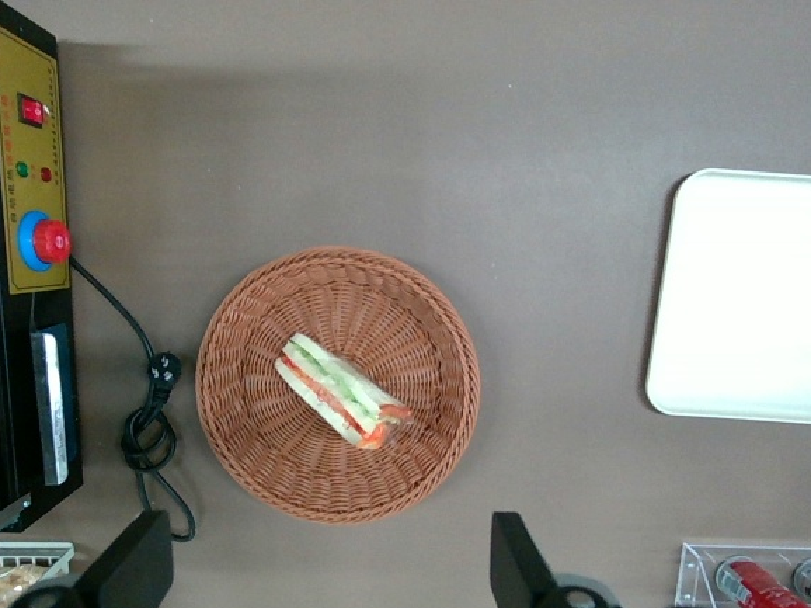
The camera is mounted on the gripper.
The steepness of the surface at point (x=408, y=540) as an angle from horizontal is 0°.
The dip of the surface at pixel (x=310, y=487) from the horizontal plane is 53°.
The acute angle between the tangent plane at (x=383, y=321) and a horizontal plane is 0°.
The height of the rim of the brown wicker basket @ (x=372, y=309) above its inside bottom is 4.5cm.
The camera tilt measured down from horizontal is 84°.
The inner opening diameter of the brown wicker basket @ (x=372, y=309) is 27.5cm.
